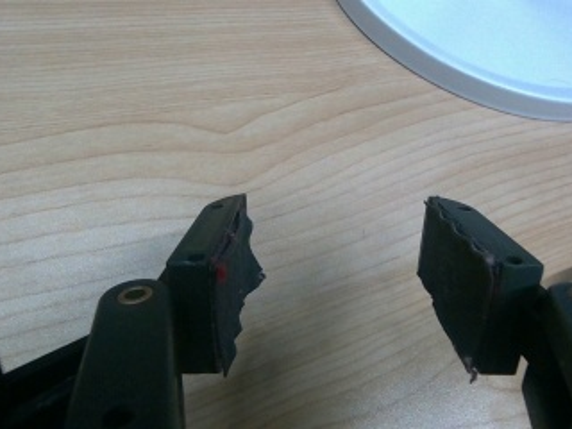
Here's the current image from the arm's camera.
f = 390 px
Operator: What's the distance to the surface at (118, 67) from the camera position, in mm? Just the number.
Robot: 165
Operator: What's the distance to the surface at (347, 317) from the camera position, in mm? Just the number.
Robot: 126
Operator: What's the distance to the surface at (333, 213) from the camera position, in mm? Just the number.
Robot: 145
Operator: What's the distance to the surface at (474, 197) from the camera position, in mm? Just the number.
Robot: 158
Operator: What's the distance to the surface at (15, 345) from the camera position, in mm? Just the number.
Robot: 110
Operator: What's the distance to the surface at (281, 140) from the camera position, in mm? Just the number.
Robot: 158
